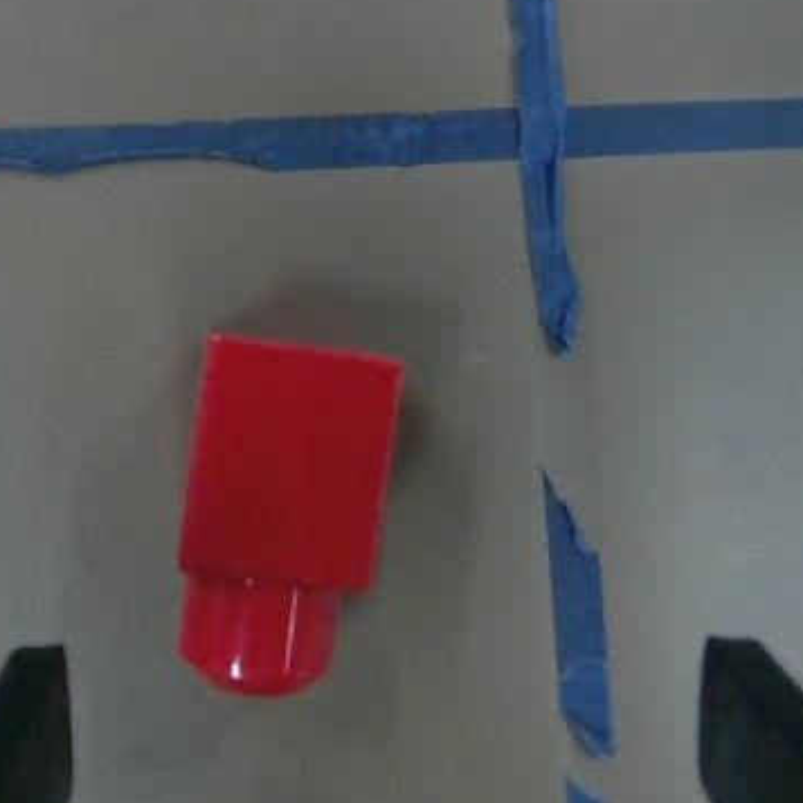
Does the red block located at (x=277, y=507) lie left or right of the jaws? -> left
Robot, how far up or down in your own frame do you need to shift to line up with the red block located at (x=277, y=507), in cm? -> 2.4 centimeters up
